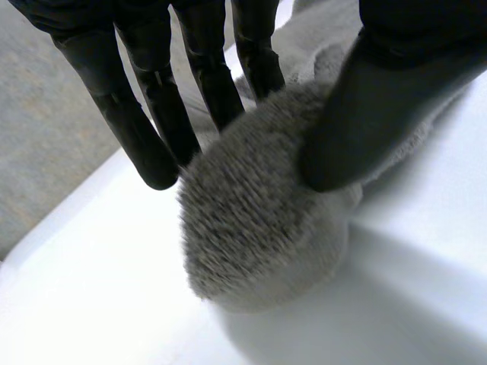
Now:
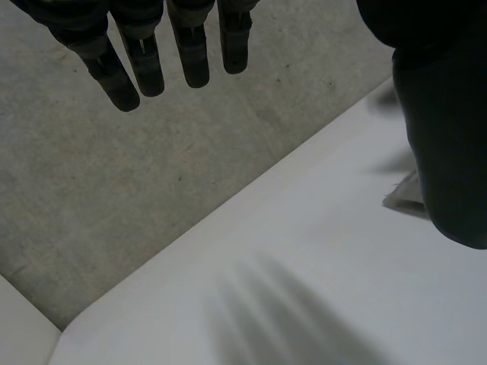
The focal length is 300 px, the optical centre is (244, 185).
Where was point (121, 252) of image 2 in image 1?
[49, 177]
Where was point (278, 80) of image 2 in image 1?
out of view
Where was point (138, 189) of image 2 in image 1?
[55, 109]
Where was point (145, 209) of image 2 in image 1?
[67, 130]
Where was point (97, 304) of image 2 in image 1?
[34, 230]
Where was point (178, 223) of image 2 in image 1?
[107, 143]
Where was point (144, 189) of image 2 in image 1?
[61, 109]
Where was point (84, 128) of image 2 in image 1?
out of view
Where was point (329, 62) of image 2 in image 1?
out of view
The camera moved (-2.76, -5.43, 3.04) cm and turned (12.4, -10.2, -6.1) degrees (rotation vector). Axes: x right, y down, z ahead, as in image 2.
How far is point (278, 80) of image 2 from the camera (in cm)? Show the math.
Same point in image 1: out of view, so can't triangulate
Depth ≈ 67.3 cm
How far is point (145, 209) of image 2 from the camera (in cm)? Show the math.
Same point in image 1: (67, 130)
Lens distortion: small
Without the rotation = (67, 130) rotated by (-12.4, 10.2, 6.1) degrees = (138, 183)
Parallax in y = 183 - 209 = -26 px
Pixels from centre = 183 - 185 = -2 px
Depth = (focal length * move down - pixels from centre * move ahead) / parallax = (300 * (-5.43) - (-2) * 3.04) / (-26) = (-1629 - (-6.08)) / (-26) = -1622.92 / (-26) = 62.4 cm
